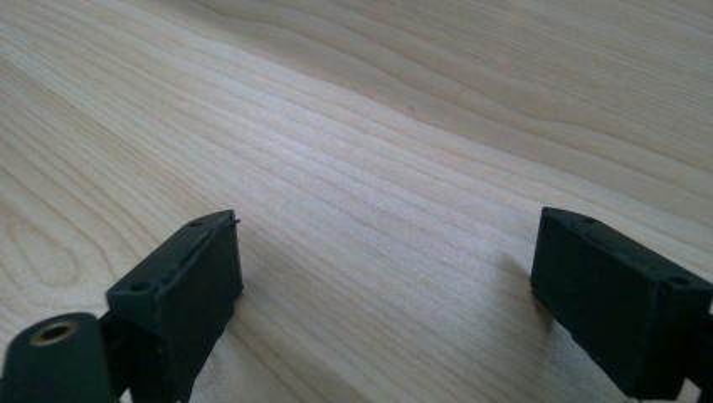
Tell me which of the spot at (x=572, y=353) and the spot at (x=305, y=83) sits nearer to the lens. -> the spot at (x=572, y=353)
Tell me which of the spot at (x=355, y=111) and the spot at (x=382, y=375) sits nearer to the lens. -> the spot at (x=382, y=375)
Tell me which of the spot at (x=384, y=274) and the spot at (x=639, y=371) sits nearer to the lens. -> the spot at (x=639, y=371)
Tell me if the spot at (x=22, y=225) is nearer to the camera than 2 inches. -> no
Give an estimate of the distance between the spot at (x=22, y=225) and the spot at (x=639, y=371). (in inches) -> 6.4 inches
How far from the spot at (x=572, y=353) is the spot at (x=384, y=274)? (in inches) -> 2.2 inches
